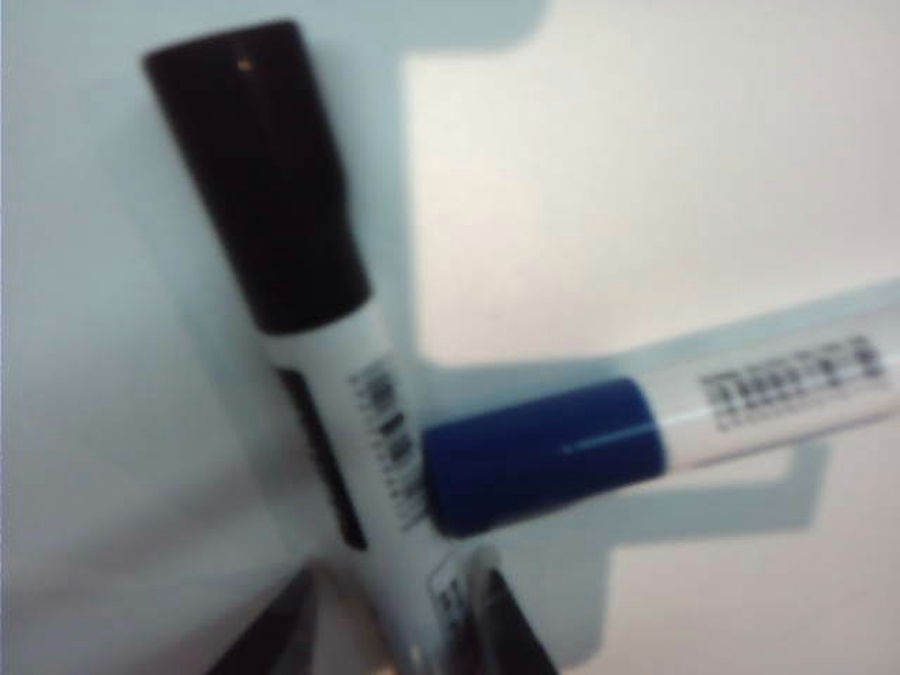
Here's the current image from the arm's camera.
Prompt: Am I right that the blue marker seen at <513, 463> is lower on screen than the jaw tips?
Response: nope

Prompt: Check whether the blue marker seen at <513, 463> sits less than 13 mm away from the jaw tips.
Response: nope

